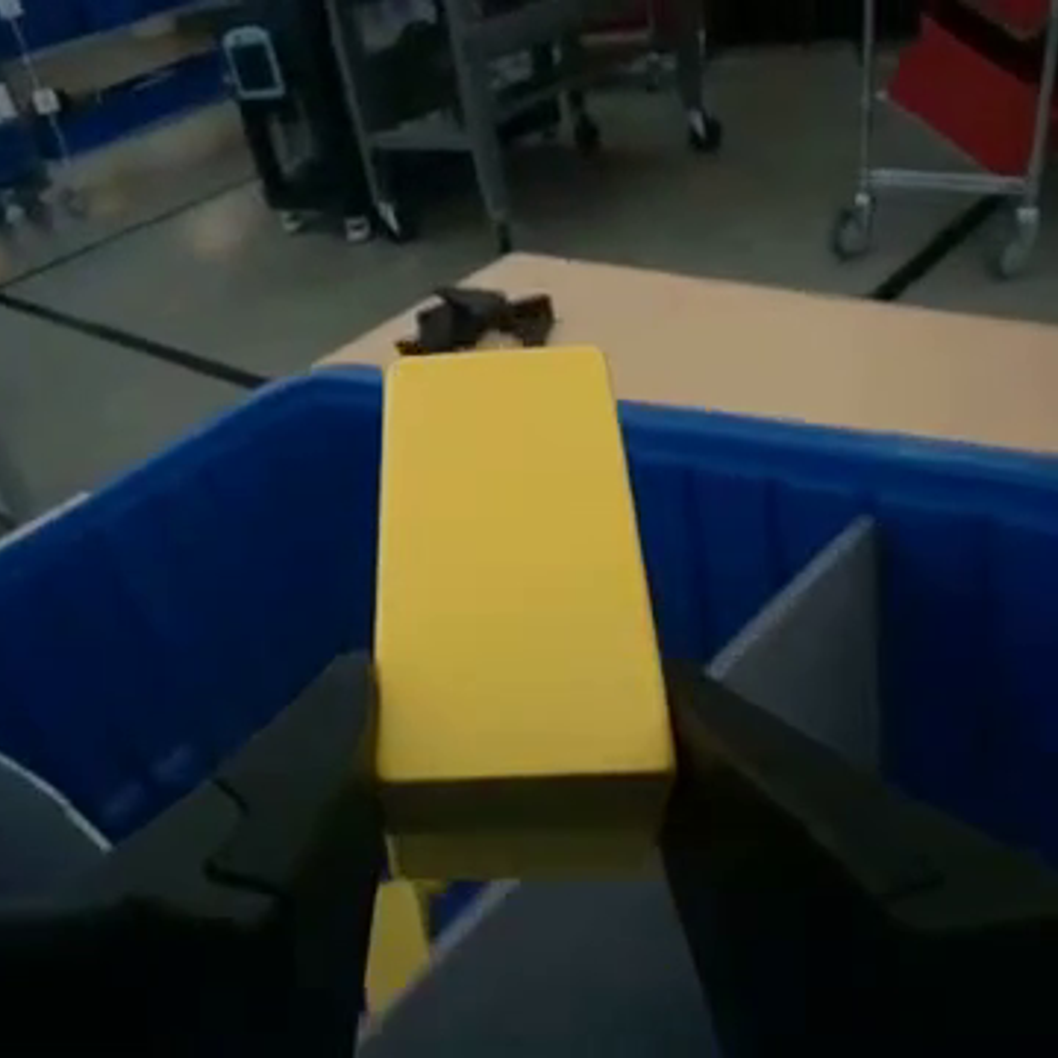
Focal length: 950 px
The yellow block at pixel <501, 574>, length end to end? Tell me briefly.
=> Somewhere around 6.4 cm.
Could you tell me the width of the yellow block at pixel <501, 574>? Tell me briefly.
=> Roughly 2.8 cm.
